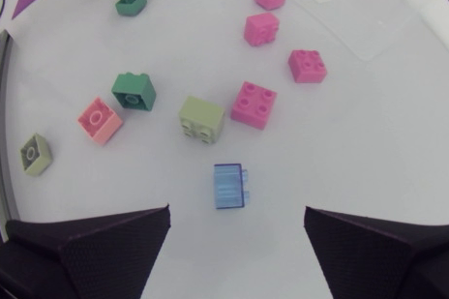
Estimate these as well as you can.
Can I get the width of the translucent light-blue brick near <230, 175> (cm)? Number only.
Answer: 1.9
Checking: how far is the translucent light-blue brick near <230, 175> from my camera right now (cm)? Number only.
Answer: 15.2
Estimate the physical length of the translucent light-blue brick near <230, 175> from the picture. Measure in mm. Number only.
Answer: 30
